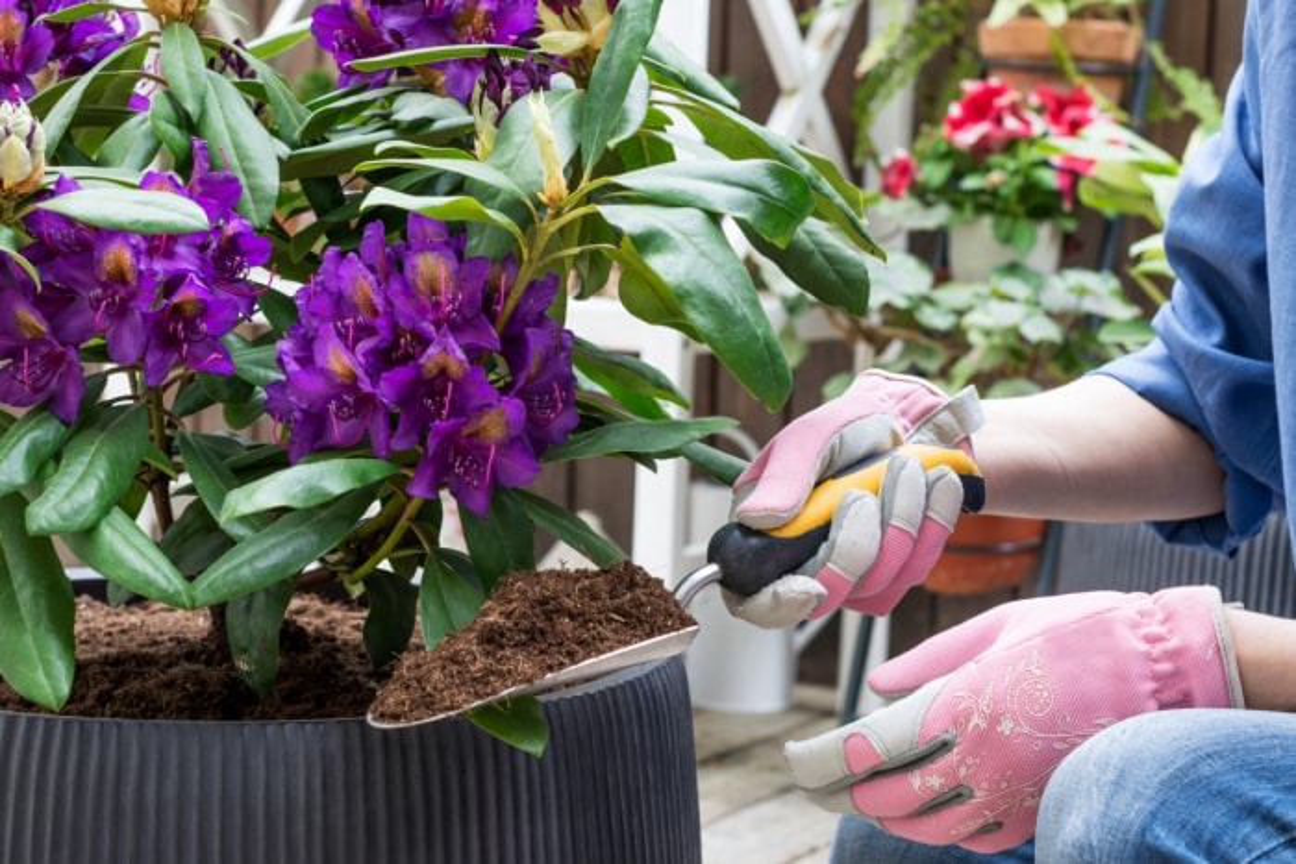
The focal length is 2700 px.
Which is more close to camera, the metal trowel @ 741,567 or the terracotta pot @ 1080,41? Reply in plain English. Of the metal trowel @ 741,567 and the terracotta pot @ 1080,41, the shallower in depth is the metal trowel.
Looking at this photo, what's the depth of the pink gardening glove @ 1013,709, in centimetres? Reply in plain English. The depth of the pink gardening glove @ 1013,709 is 123.8cm.
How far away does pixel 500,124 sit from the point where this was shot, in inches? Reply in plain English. In camera coordinates, pixel 500,124 has a depth of 44.0in.
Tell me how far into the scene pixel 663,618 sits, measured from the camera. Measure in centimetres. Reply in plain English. The distance between the lens and pixel 663,618 is 111.1cm.
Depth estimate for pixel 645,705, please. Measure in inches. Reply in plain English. In this image, the depth of pixel 645,705 is roughly 44.5in.
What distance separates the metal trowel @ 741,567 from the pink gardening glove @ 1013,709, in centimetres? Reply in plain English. The real-world distance between the metal trowel @ 741,567 and the pink gardening glove @ 1013,709 is approximately 14.4cm.
